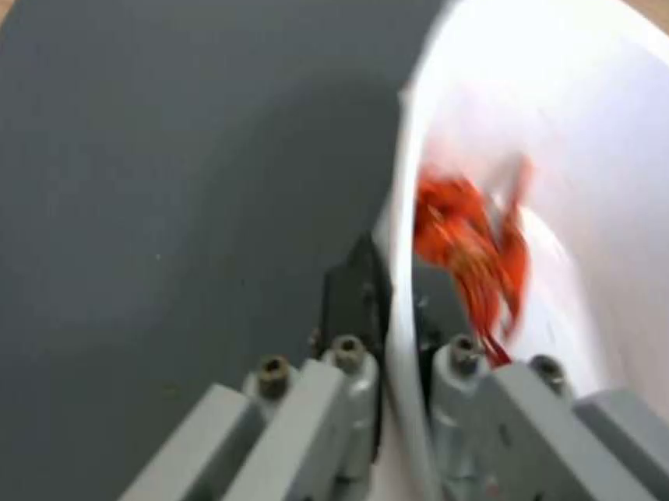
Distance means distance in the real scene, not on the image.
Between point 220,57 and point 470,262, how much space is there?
0.158 m

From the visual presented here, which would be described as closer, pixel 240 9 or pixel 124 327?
pixel 124 327

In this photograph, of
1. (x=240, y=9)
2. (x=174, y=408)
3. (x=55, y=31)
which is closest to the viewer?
(x=174, y=408)

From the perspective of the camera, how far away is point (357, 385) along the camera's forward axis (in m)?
0.092

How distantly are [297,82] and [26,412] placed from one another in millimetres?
174

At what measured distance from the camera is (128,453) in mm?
143

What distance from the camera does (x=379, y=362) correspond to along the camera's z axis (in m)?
0.101

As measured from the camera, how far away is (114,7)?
0.659 ft

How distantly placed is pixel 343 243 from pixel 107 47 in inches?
5.49

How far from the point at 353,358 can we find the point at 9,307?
5.38 inches

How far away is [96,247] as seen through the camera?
6.37 inches

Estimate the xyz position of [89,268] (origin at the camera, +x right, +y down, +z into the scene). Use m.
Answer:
(-0.101, 0.006, 0.158)

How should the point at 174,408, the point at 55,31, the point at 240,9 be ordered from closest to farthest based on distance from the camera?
the point at 174,408 → the point at 55,31 → the point at 240,9

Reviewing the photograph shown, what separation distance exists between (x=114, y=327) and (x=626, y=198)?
256 mm

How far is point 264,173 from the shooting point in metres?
0.201

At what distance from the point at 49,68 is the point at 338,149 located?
142 mm

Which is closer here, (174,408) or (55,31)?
(174,408)

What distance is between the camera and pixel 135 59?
0.196m

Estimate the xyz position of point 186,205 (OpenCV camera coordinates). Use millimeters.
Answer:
(-69, -16, 181)

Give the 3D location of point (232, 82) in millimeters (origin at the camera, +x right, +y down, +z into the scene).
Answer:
(-56, -70, 212)

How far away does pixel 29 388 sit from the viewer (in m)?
0.139

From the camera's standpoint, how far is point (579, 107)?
189 millimetres

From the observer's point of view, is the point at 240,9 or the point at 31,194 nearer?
the point at 31,194
